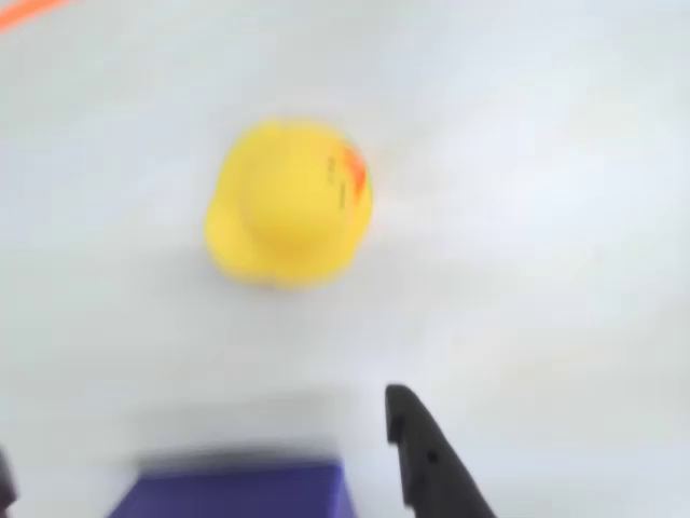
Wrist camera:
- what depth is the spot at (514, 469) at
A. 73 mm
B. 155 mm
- B
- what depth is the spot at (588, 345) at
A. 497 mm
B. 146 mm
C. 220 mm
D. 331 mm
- B
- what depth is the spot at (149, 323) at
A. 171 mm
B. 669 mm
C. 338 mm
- A
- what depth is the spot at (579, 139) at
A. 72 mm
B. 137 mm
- B
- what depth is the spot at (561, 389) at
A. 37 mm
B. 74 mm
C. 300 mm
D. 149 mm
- D
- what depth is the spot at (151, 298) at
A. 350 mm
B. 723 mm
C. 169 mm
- C
